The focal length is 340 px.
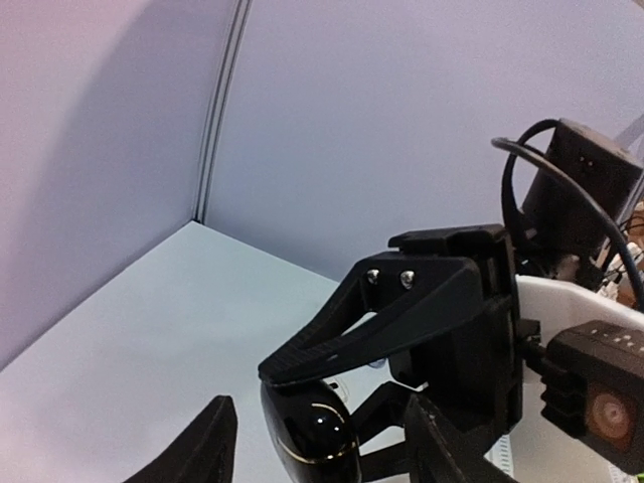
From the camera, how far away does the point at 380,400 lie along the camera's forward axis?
0.496 feet

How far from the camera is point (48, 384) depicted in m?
0.37

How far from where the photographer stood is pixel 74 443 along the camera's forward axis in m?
0.32

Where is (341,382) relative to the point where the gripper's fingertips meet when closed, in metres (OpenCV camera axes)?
(0.039, 0.209, 0.481)

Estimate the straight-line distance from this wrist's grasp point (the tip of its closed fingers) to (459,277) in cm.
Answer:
6.4

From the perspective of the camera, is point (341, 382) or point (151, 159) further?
point (151, 159)

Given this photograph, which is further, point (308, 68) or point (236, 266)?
point (236, 266)

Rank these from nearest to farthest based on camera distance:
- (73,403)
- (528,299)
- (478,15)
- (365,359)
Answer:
(365,359) < (528,299) < (73,403) < (478,15)

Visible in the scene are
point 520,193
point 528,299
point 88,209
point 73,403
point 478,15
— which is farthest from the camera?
point 520,193

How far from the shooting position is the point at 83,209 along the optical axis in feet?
1.56

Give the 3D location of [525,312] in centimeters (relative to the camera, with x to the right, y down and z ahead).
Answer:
(9.1, 3.3, 12.9)

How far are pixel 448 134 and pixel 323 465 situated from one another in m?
0.73

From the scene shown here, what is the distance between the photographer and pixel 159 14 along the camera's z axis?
44.8cm

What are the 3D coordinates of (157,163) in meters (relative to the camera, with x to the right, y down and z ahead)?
(-0.335, -0.152, 0.644)

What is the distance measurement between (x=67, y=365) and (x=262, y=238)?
1.926 ft

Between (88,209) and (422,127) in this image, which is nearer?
(88,209)

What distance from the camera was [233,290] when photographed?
70.2 cm

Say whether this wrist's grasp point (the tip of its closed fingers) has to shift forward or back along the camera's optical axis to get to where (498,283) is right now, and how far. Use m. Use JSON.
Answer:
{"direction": "forward", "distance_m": 0.031}

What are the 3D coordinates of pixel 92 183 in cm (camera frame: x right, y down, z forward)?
(-37.6, -8.8, 47.7)

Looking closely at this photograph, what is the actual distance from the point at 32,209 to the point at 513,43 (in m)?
0.91

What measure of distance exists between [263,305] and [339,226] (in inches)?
10.97

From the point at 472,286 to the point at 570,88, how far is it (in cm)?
74.7

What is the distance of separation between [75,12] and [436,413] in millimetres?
529

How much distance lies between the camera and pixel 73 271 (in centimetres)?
49.5

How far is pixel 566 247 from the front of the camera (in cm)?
15.1

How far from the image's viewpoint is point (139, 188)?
616 mm

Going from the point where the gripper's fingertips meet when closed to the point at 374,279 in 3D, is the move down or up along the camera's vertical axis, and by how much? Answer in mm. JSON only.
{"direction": "up", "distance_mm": 34}
